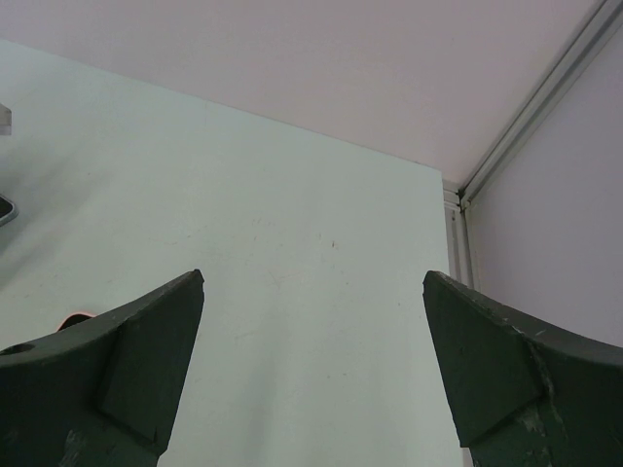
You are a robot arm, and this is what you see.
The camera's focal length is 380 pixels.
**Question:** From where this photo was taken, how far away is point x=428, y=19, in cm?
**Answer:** 50.2 centimetres.

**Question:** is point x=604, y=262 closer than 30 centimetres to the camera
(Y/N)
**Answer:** N.

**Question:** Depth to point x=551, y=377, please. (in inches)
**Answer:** 2.7 inches.

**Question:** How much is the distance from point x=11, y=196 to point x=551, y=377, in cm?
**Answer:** 56.3 centimetres.

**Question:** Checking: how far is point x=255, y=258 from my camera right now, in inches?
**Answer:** 18.7 inches.

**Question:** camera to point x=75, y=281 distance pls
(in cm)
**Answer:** 40.5 centimetres.

